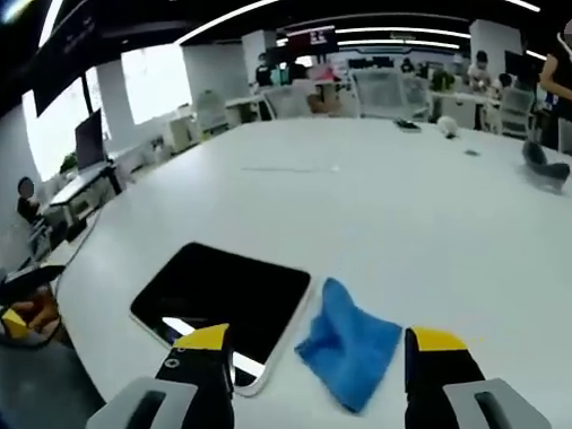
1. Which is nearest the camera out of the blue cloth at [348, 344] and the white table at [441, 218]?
blue cloth
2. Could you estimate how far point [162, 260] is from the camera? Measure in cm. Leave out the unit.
36.1
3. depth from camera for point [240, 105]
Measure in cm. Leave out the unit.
403.4
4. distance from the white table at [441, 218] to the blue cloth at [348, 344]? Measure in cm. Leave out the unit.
26.6
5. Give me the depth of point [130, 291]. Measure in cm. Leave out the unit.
30.6
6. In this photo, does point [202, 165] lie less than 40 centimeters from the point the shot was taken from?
no
